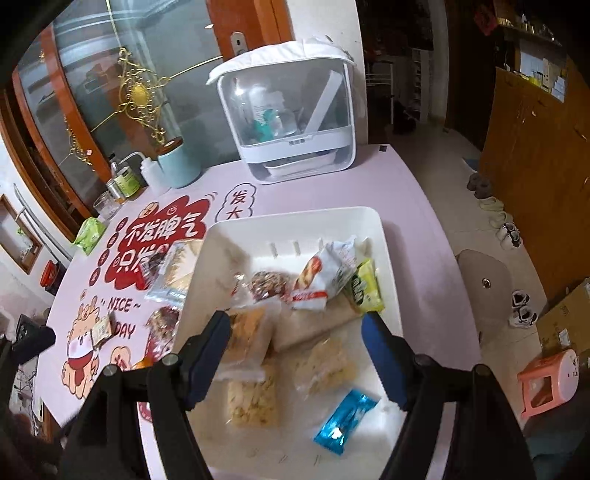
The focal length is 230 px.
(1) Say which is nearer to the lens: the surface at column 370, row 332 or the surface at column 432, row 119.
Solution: The surface at column 370, row 332, by the look of it.
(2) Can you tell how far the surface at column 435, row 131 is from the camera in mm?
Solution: The surface at column 435, row 131 sits about 2034 mm away.
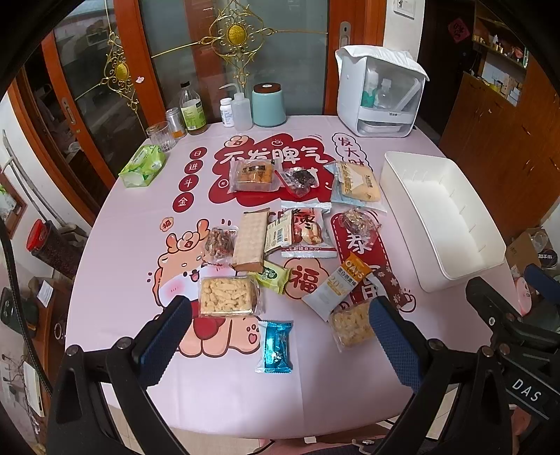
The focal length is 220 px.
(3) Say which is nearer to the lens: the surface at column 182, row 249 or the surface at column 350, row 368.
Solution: The surface at column 350, row 368, by the look of it.
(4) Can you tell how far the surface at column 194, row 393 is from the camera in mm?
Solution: The surface at column 194, row 393 sits about 255 mm away.
